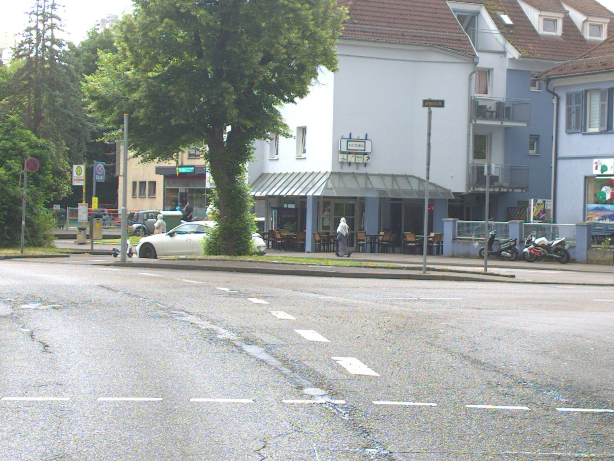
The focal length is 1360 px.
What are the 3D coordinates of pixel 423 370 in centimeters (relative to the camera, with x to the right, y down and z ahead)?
(111, 132, 1298)

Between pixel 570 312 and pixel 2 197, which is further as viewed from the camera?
pixel 2 197

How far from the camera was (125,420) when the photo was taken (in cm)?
945

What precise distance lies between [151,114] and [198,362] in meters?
25.5

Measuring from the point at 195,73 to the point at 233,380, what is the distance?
2774cm

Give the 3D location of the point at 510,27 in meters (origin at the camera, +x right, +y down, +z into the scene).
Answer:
(9.15, -9.05, 61.08)

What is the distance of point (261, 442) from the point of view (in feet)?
28.7

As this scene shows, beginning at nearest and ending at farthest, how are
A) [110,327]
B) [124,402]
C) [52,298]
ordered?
[124,402] < [110,327] < [52,298]

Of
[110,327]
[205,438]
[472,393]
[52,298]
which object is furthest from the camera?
[52,298]

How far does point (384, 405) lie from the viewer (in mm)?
10602

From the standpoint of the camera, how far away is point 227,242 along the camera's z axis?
1527 inches

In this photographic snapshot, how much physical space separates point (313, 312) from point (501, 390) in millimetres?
8290

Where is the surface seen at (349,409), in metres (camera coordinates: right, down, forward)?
(0.32, 1.33, 10.17)

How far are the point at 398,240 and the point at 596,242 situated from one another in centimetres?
1185

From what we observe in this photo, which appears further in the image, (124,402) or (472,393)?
(472,393)

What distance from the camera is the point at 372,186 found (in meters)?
56.6

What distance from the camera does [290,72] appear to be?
38.7 m

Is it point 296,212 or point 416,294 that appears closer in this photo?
point 416,294

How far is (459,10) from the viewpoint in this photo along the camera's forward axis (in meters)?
60.7

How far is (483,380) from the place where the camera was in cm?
1239

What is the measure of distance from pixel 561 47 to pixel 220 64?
1125 inches

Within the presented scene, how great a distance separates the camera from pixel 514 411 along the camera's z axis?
34.2 ft

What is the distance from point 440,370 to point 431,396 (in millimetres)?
2054
